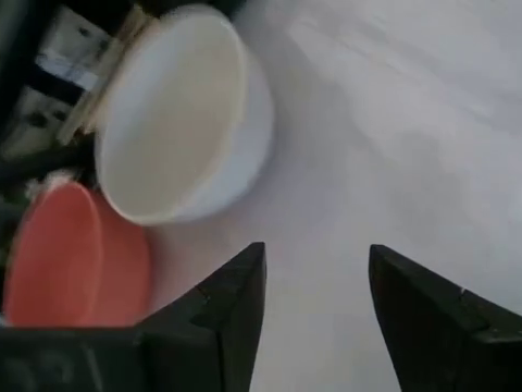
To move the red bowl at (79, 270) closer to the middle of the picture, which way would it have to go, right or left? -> right
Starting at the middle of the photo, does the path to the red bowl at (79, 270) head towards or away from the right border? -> away from
